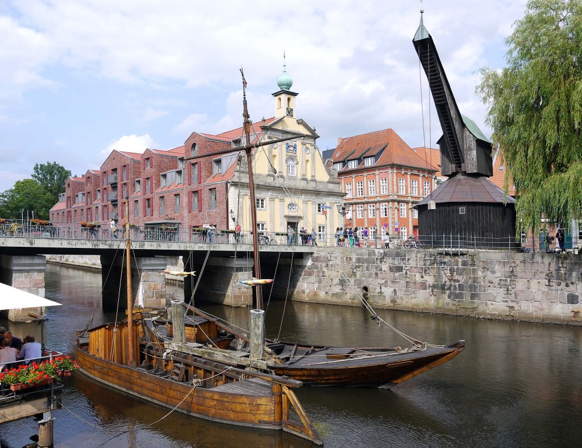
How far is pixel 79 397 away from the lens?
15.3 meters

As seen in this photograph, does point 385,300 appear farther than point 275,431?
Yes

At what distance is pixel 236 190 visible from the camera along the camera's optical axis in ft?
129

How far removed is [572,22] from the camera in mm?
23188

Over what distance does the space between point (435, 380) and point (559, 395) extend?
3.60 metres

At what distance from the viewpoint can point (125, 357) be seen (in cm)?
1647

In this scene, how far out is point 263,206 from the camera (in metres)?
41.1

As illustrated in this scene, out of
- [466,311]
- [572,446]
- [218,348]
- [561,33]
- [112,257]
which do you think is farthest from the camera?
[112,257]

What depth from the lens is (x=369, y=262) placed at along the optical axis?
32.8 m

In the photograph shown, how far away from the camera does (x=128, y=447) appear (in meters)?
11.9

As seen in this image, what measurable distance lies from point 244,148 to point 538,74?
48.4 ft

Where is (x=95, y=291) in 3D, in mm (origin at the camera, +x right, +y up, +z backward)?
(-16024, -5558, -41375)

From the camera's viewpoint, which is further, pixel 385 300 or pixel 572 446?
pixel 385 300

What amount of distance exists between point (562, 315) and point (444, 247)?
23.3 ft

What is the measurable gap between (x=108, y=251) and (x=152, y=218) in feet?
66.6

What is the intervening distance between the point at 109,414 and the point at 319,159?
34.5 metres

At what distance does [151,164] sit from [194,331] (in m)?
35.8

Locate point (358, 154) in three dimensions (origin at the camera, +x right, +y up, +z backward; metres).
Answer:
(8.12, 8.32, -60.94)

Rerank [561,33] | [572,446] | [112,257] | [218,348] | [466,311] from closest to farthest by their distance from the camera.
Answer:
1. [572,446]
2. [218,348]
3. [561,33]
4. [466,311]
5. [112,257]

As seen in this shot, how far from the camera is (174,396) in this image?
1381 cm

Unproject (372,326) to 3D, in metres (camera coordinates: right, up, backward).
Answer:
(4.22, -5.28, -26.16)

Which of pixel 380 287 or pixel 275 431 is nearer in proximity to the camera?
pixel 275 431

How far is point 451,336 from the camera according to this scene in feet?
75.4
